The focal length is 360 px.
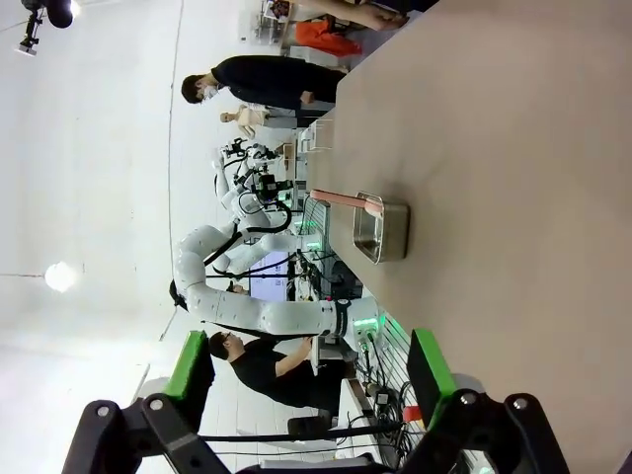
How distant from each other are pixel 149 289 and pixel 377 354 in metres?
4.00

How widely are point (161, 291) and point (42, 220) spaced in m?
1.92

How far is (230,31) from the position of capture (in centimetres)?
384.5

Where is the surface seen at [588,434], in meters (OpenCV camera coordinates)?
(0.248, 0.176, 0.223)

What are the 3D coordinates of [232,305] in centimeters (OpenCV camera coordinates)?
(-26.9, 19.9, 110.2)

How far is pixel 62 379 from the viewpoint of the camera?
106.02 inches

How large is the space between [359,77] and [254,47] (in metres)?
3.77

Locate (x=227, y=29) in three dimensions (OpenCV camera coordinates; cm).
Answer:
(-112.4, -268.3, 382.7)

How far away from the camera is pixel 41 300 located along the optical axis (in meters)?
3.88

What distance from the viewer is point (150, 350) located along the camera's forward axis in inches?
140.78

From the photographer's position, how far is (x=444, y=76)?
1.621 feet

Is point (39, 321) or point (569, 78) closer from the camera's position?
point (569, 78)

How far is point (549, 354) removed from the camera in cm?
29.6

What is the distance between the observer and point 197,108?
13.083 feet

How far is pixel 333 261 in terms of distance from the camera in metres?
2.30

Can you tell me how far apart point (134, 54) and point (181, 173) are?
167.4cm

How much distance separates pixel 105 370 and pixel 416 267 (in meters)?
3.59

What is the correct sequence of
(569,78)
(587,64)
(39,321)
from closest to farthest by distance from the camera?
(587,64) → (569,78) → (39,321)

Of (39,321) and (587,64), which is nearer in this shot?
(587,64)

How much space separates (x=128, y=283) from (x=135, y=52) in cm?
296.1

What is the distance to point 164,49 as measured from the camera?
12.072ft

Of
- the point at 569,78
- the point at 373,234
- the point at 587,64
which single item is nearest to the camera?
the point at 587,64

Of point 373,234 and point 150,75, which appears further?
point 150,75
